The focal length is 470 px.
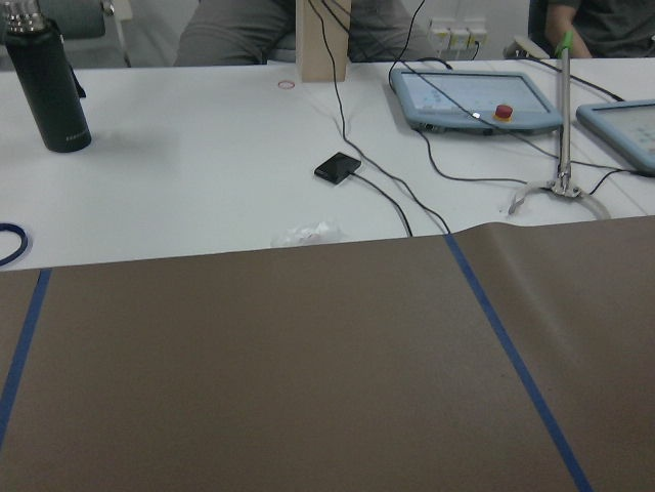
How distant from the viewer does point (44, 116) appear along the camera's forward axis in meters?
0.702

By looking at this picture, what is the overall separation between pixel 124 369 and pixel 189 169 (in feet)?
1.384

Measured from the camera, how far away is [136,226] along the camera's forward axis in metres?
0.637

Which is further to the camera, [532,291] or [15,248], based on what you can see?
[15,248]

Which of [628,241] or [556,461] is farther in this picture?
[628,241]

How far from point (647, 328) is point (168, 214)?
1.885ft

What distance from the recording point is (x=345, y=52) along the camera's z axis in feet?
3.146

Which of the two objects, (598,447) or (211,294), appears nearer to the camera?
(598,447)

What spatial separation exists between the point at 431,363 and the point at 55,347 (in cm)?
30.9

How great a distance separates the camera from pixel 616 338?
1.408 ft

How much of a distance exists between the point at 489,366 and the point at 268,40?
3.220 feet

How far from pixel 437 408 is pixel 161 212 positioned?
0.464 meters

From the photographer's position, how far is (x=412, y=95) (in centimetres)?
91.8

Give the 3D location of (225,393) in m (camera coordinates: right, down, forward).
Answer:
(-0.079, 0.112, 0.368)

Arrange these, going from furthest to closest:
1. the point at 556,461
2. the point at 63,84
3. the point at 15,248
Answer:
the point at 63,84
the point at 15,248
the point at 556,461

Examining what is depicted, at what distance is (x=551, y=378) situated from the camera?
1.297 ft

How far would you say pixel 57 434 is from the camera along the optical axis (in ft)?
1.103

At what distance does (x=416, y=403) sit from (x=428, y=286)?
0.126 m

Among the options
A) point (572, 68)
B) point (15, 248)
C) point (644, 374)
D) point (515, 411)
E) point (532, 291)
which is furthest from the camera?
point (572, 68)

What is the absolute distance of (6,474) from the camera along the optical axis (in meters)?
0.315

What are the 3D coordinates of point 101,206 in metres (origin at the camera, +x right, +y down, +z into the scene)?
(-0.314, -0.058, 0.660)

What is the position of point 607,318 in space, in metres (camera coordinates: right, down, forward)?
(0.263, 0.066, 0.446)

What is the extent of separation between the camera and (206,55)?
108.8cm
